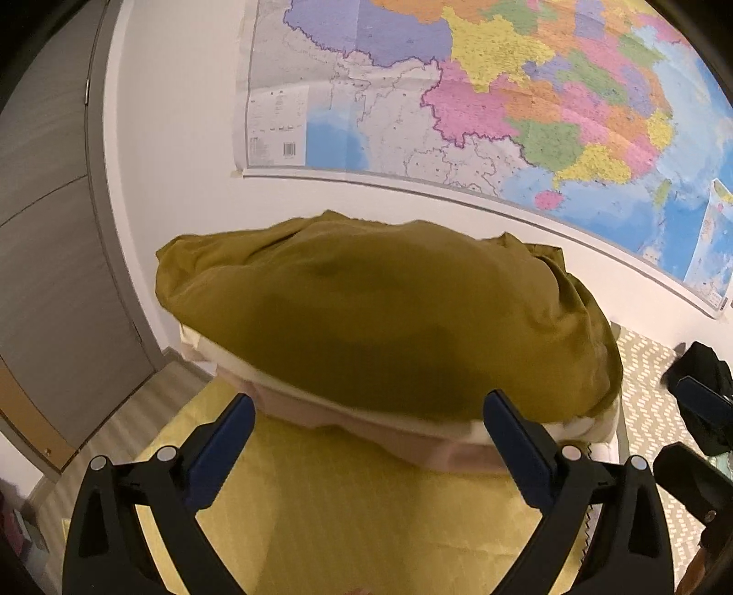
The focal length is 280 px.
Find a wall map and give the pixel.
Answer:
(504, 91)

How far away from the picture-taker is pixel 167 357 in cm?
119.8

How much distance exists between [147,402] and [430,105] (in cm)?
151.3

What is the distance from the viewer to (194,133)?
1.580 feet

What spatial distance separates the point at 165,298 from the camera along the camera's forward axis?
0.25 metres

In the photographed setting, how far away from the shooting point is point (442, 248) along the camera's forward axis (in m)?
0.21

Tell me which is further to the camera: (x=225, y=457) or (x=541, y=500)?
(x=225, y=457)

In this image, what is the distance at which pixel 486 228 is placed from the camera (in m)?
0.36

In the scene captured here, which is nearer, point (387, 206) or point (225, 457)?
point (225, 457)

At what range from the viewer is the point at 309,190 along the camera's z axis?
0.47 m

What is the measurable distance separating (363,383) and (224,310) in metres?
0.14

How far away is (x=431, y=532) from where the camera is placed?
0.16 meters

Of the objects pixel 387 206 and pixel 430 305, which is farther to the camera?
pixel 387 206

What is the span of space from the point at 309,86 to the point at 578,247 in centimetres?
48.9

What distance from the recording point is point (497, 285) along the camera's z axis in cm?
18.4

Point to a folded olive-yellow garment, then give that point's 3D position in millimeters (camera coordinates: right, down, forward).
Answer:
(379, 320), at (11, 3, 186)

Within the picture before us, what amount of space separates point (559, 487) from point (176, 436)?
274mm

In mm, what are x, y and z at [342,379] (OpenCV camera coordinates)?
(-14, 43, 187)

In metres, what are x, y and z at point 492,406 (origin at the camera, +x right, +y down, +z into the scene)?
(0.049, 0.034, 0.096)
